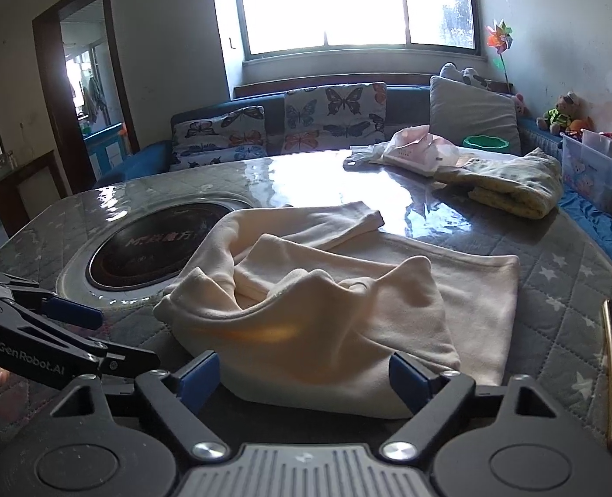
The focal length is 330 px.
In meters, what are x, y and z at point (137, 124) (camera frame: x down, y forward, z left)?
(-0.969, 2.098, 1.261)

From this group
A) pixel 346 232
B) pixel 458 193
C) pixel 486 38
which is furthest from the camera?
pixel 486 38

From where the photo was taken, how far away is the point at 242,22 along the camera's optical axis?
7.533ft

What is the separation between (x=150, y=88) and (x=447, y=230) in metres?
2.364

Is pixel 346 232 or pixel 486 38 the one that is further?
pixel 486 38

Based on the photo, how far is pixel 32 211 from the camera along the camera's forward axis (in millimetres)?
2421

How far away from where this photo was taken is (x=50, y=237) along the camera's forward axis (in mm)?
544

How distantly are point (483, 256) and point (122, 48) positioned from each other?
2.606m

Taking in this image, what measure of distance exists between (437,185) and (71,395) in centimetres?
52.2

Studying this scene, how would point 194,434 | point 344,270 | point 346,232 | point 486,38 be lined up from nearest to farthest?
1. point 194,434
2. point 344,270
3. point 346,232
4. point 486,38

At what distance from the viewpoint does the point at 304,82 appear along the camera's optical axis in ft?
6.934

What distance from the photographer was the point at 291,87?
2120 millimetres

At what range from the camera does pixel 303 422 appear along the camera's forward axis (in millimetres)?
185

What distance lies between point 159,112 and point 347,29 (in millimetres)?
1708

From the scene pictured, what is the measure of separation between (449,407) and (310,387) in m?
0.133

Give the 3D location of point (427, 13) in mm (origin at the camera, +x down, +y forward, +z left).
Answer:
(-2116, 2174, -1062)

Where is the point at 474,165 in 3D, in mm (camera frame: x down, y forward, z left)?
(-153, 509, -297)

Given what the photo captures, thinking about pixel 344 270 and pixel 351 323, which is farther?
pixel 344 270

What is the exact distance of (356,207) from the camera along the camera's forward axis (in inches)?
15.77

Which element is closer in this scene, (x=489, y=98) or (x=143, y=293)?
(x=143, y=293)

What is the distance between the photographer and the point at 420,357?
0.186 m

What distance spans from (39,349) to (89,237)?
1.569 ft

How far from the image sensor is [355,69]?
2.374 m
